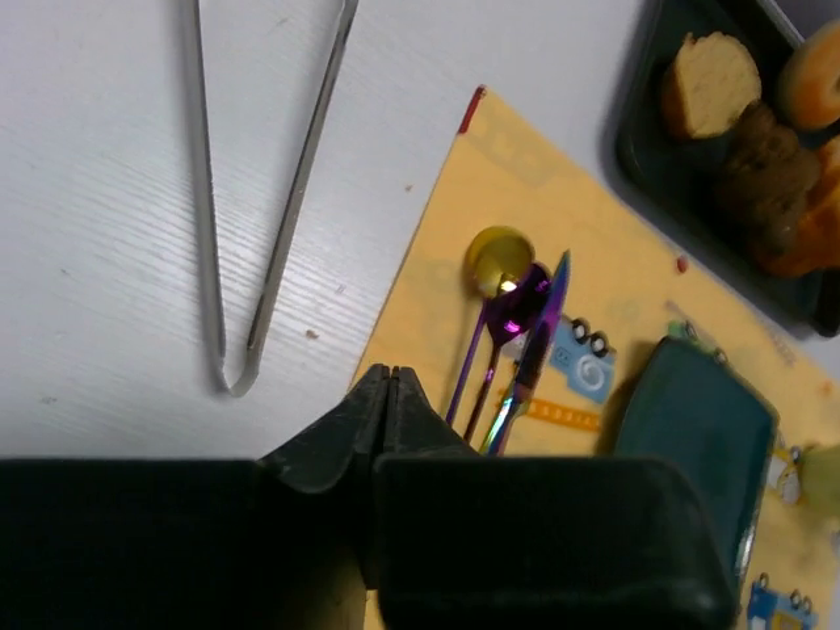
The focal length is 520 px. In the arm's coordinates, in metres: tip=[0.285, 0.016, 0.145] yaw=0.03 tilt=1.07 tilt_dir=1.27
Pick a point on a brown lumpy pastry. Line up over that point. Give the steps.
Brown lumpy pastry: at (768, 173)
Where the gripper would land: (270, 373)
Error right in the picture ≈ 0.368 m
Error up in the picture ≈ 0.154 m
Picture right, in the arm's axes = (cos(yaw), sin(yaw)) = (cos(0.03), sin(0.03)) = (1.000, 0.030)
Picture up, in the arm's axes = (-sin(yaw), cos(yaw)) = (-0.030, 1.000)
Move = error right × picture right + error up × picture up = 0.368 × (1.000, 0.030) + 0.154 × (-0.030, 1.000) = (0.363, 0.165) m
New position = tip + move = (0.285, 0.016) + (0.363, 0.165) = (0.648, 0.181) m
Distance to move = √(0.363² + 0.165²) = 0.399 m
Lined up already (within 0.02 m)? 0.399 ≥ 0.02, so no
